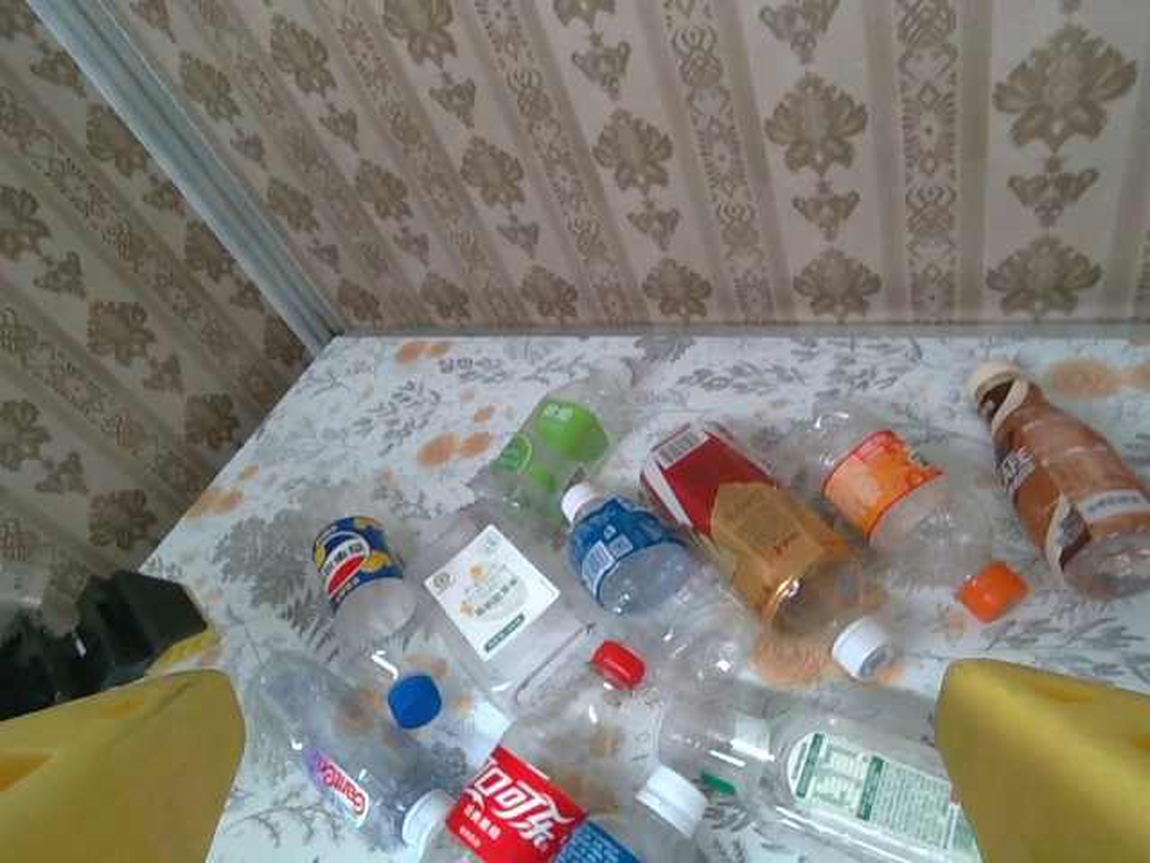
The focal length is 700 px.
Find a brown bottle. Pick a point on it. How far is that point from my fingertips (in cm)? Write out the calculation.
Where the fingertips would meet: pixel (589, 698), depth ≈ 9.3 cm
Brown bottle: pixel (1061, 477), depth ≈ 35.6 cm
Ahead = object depth − fingertip depth = 35.6 − 9.3 = 26.3 cm
Right of the fingertips ≈ 24.5 cm
Down from the fingertips ≈ -1.2 cm
Distance = √(ahead² + right² + down²) = √(26.3² + 24.5² + (-1.2)²) = 36.0 cm
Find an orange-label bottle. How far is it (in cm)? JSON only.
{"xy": [899, 495], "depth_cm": 39.1}
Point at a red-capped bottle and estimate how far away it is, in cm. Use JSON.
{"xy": [620, 666], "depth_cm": 39.0}
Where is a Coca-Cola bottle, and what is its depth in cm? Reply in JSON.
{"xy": [521, 809], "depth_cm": 33.9}
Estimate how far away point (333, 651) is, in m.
0.529
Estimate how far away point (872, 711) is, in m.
0.368
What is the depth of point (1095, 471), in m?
0.347
